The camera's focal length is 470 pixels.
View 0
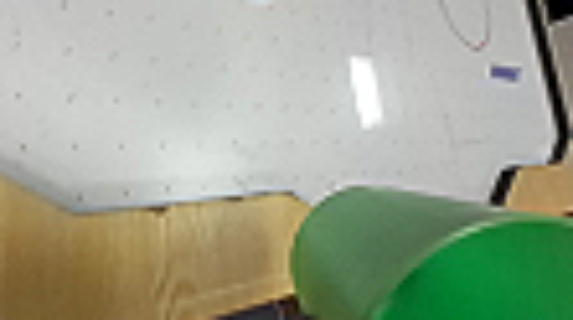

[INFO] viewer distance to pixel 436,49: 487 mm
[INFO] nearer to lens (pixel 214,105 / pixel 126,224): pixel 126,224
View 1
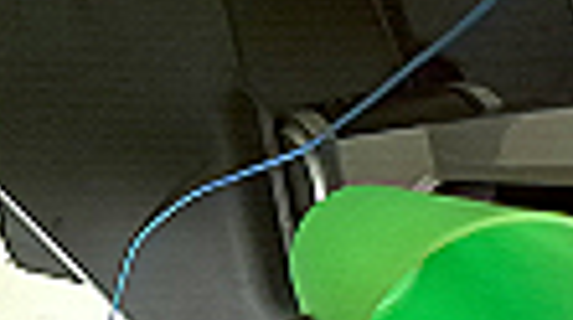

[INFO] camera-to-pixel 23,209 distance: 354 mm
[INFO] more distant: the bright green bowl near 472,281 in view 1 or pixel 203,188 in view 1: pixel 203,188 in view 1
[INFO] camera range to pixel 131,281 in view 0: 222 mm
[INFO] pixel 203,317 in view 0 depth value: 249 mm
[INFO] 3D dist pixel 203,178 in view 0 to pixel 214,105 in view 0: 45 mm
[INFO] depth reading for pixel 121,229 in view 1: 371 mm
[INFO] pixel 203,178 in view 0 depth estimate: 269 mm
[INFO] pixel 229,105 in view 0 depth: 288 mm
